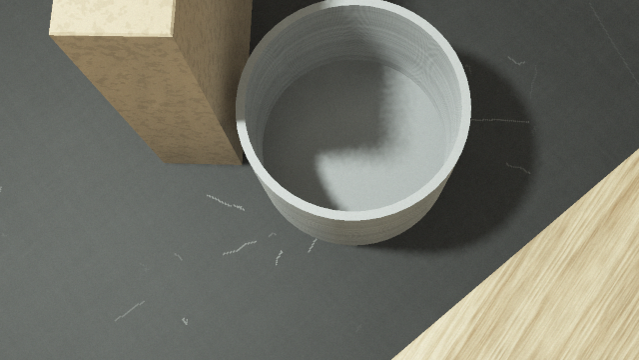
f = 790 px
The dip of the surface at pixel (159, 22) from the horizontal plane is 0 degrees.
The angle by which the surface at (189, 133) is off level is 90 degrees.
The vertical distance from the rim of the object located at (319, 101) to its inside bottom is 0.061 meters.
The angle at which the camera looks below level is 76 degrees.
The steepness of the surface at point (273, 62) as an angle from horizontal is 90 degrees.
